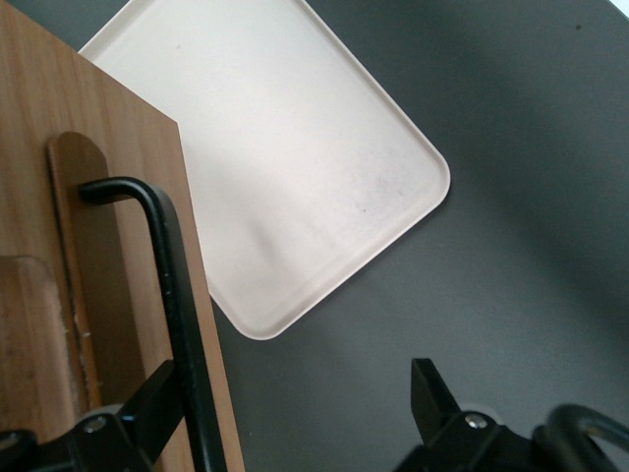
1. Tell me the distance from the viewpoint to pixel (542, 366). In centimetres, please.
Pixel (542, 366) sits about 35.9 cm away.
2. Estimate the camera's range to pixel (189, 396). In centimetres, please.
It's 13.0 cm away.
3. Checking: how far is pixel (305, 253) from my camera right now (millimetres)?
Pixel (305, 253) sits about 391 mm away.
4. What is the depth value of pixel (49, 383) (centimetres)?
It's roughly 12.2 cm from the lens.
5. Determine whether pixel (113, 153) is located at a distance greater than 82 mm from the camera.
yep
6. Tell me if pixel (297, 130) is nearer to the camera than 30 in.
yep
